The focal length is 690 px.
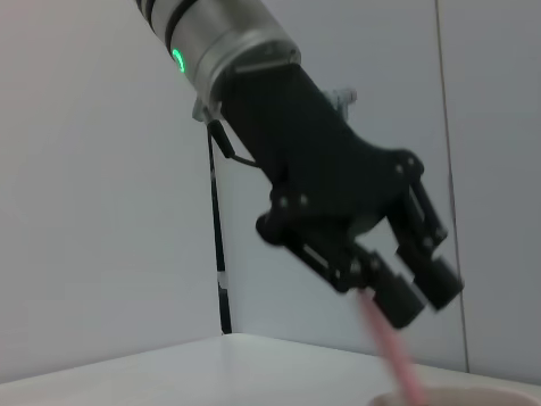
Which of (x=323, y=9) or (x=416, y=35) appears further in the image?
(x=323, y=9)

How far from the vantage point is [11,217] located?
0.83m

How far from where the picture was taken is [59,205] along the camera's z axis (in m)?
0.87

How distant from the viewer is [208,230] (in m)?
0.99

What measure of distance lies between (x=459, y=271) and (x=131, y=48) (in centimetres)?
52.3

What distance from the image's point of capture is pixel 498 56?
0.64m

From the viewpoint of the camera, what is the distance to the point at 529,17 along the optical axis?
61.4 cm

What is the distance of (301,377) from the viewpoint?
73.6 centimetres

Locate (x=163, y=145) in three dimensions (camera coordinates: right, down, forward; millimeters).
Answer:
(-149, -81, 954)

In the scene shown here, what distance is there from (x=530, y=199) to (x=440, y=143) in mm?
109

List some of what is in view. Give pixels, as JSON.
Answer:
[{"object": "pink spoon", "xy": [391, 355]}]

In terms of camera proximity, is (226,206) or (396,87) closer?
(396,87)

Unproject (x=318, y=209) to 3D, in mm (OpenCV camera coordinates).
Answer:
(23, 3, 324)

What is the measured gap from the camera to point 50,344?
33.78 inches

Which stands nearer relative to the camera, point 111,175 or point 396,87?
point 396,87

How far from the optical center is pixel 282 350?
34.38 inches

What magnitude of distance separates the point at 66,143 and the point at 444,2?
1.596ft

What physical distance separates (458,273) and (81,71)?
0.53 meters
